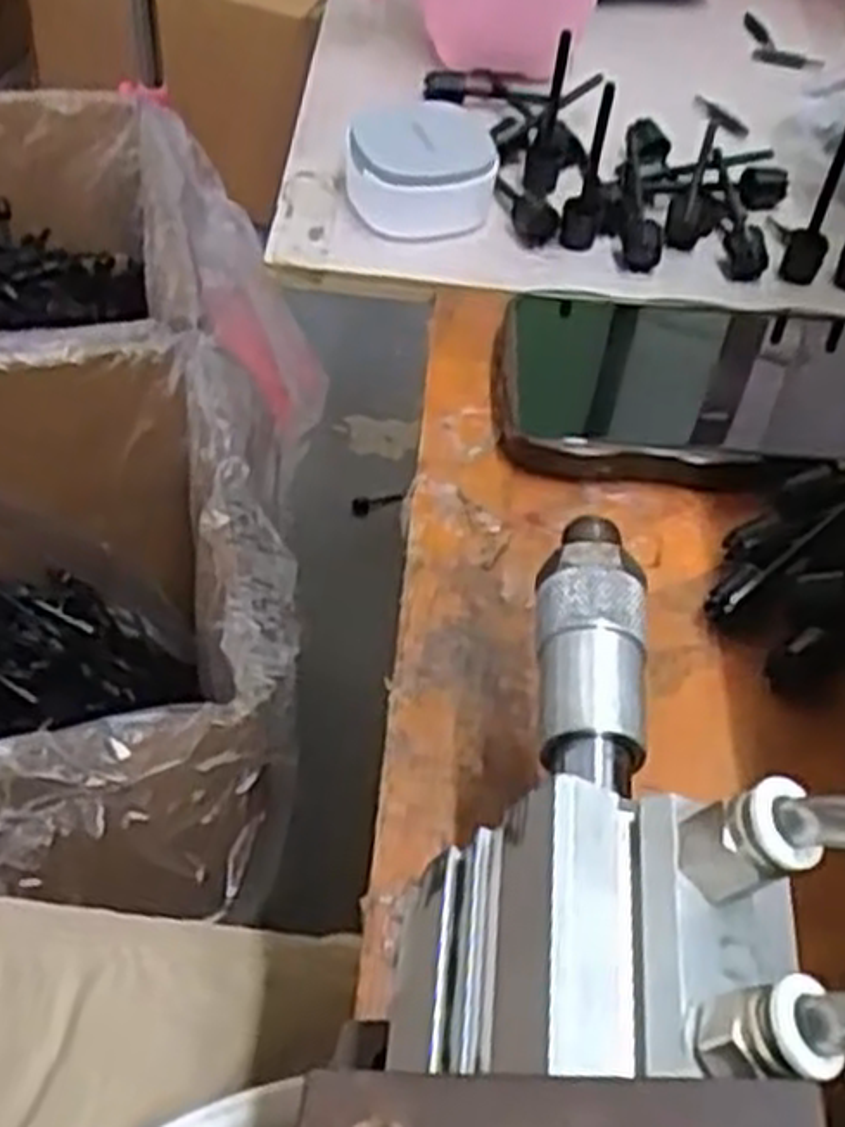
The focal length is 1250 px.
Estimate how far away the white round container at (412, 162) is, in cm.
47.9
